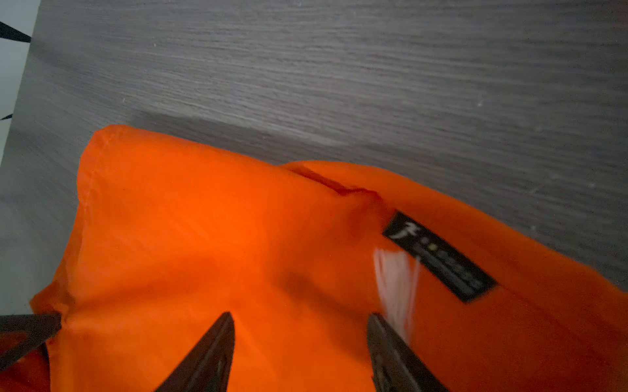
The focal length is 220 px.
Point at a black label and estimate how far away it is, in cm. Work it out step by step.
Location: (438, 255)
Edge pixels: (429, 270), (450, 245)
Size in pixels = sqrt((450 - 429)^2 + (270 - 245)^2) = 33 px
Real size ≈ 1.3 cm
Distance from the camera = focal length * real size / size in pixels = 220 * 1.3 / 33 = 8.7 cm
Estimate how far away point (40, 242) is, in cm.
23.8
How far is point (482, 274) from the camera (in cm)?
8.3
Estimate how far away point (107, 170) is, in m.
0.159
